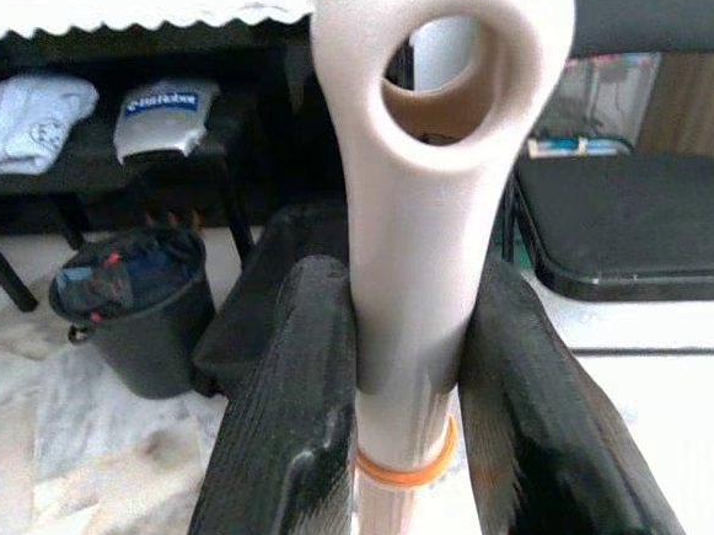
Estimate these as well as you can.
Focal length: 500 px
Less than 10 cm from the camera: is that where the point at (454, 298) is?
Yes.
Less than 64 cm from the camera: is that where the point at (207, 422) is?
No.
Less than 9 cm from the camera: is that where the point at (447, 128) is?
Yes.
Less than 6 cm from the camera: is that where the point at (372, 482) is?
No.
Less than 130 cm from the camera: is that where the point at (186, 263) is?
Yes.
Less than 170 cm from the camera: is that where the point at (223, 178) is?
Yes.
